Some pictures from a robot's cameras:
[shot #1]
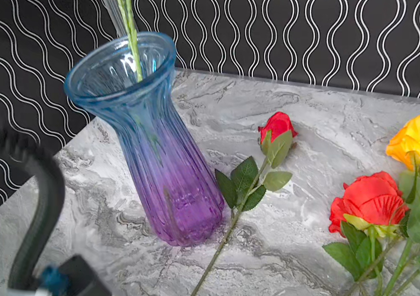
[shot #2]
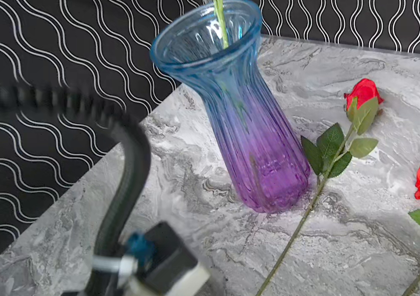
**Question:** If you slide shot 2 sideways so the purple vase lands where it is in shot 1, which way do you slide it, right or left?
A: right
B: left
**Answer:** B

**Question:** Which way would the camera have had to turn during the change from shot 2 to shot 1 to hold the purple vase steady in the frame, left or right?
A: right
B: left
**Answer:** B

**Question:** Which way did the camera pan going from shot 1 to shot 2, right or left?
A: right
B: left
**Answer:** B

